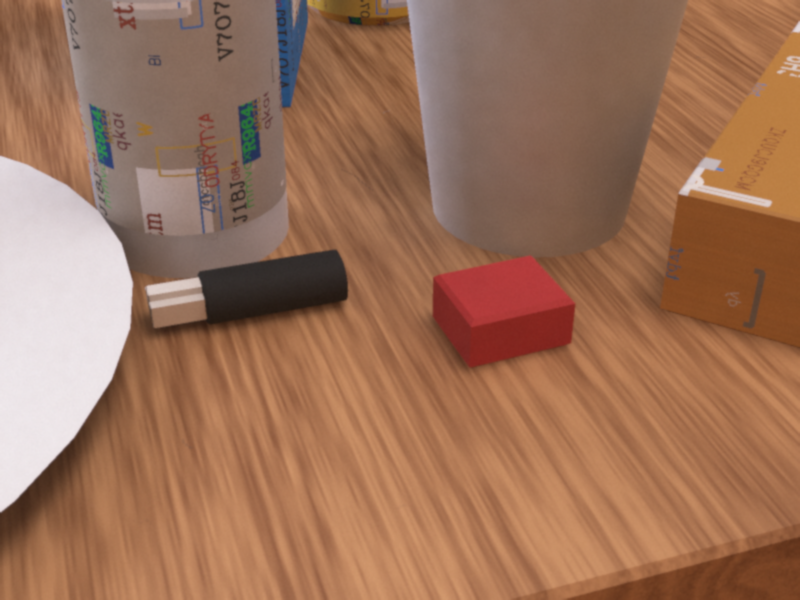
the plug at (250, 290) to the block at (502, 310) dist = 0.07 m.
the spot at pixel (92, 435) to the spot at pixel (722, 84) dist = 0.30 m.
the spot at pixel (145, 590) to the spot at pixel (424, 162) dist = 0.21 m.
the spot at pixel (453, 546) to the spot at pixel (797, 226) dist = 0.13 m.
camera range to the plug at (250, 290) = 0.31 m.
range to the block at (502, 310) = 0.30 m.
